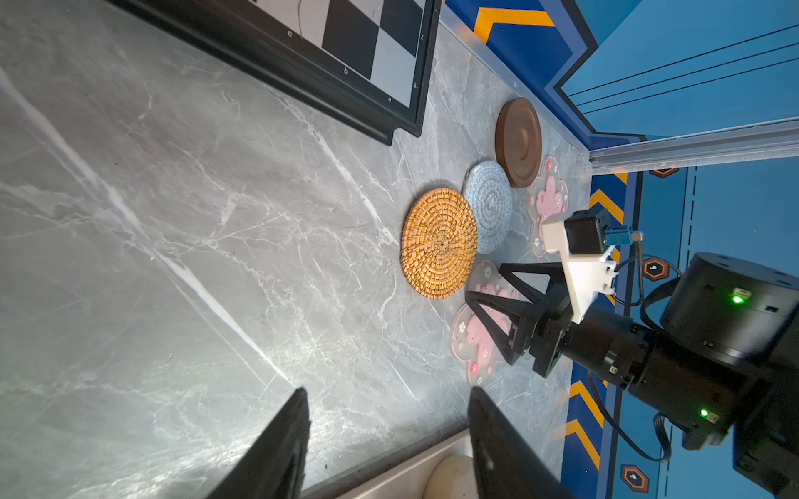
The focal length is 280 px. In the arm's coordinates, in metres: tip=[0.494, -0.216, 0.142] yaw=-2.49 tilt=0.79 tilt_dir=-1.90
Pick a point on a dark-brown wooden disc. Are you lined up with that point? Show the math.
Dark-brown wooden disc: at (518, 142)
Going straight down, the gripper lands at: (267, 317)
Error right in the picture ≈ 0.322 m
Error up in the picture ≈ 0.162 m
Picture right, in the arm's axes = (cos(yaw), sin(yaw)) = (cos(-2.49), sin(-2.49)) = (-0.795, -0.606)
Picture up, in the arm's axes = (-sin(yaw), cos(yaw)) = (0.606, -0.795)
Move = error right * picture right + error up * picture up = 0.322 * (-0.795, -0.606) + 0.162 * (0.606, -0.795) = (-0.158, -0.324) m
Target = tip + move = (0.494, -0.216) + (-0.158, -0.324) = (0.336, -0.540) m
Length of the move = sqrt((-0.158)^2 + (-0.324)^2) = 0.360 m
Lined up (within 0.02 m)? 0.360 >= 0.02, so no
